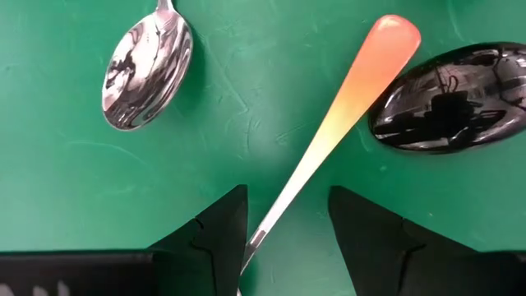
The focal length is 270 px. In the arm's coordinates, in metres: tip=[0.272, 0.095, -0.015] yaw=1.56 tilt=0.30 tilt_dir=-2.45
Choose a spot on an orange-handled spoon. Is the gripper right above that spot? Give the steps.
Orange-handled spoon: pixel (353, 90)
Spot straight below the gripper: (290, 197)
Gap right in the image ≈ 0.023 m
Gap up in the image ≈ 0.041 m
Image right, in the arm's axes = (cos(yaw), sin(yaw)) = (cos(1.56), sin(1.56)) = (0.011, 1.000)
Image up, in the arm's axes = (-sin(yaw), cos(yaw)) = (-1.000, 0.011)
Move = gap right × image right + gap up × image up = 0.023 × (0.011, 1.000) + 0.041 × (-1.000, 0.011) = (-0.041, 0.023) m
New position = tip + move = (0.272, 0.095) + (-0.041, 0.023) = (0.231, 0.118) m
Distance to move = √((-0.041)² + 0.023²) = 0.047 m
Lined up (within 0.02 m)? 0.047 ≥ 0.02, so no
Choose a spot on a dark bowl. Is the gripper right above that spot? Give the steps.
Dark bowl: pixel (448, 99)
Spot straight below the gripper: (290, 197)
Gap right in the image ≈ 0.049 m
Gap up in the image ≈ 0.038 m
Image right, in the arm's axes = (cos(yaw), sin(yaw)) = (cos(1.56), sin(1.56)) = (0.011, 1.000)
Image up, in the arm's axes = (-sin(yaw), cos(yaw)) = (-1.000, 0.011)
Move = gap right × image right + gap up × image up = 0.049 × (0.011, 1.000) + 0.038 × (-1.000, 0.011) = (-0.037, 0.049) m
New position = tip + move = (0.272, 0.095) + (-0.037, 0.049) = (0.235, 0.144) m
Distance to move = √((-0.037)² + 0.049²) = 0.061 m
Lined up (within 0.02 m)? 0.061 ≥ 0.02, so no
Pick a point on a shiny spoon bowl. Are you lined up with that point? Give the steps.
Shiny spoon bowl: pixel (148, 74)
Spot straight below the gripper: (290, 197)
Gap right in the image ≈ -0.047 m
Gap up in the image ≈ 0.047 m
Image right, in the arm's axes = (cos(yaw), sin(yaw)) = (cos(1.56), sin(1.56)) = (0.011, 1.000)
Image up, in the arm's axes = (-sin(yaw), cos(yaw)) = (-1.000, 0.011)
Move = gap right × image right + gap up × image up = -0.047 × (0.011, 1.000) + 0.047 × (-1.000, 0.011) = (-0.048, -0.046) m
New position = tip + move = (0.272, 0.095) + (-0.048, -0.046) = (0.224, 0.049) m
Distance to move = √((-0.048)² + (-0.046)²) = 0.066 m
Lined up (within 0.02 m)? 0.066 ≥ 0.02, so no
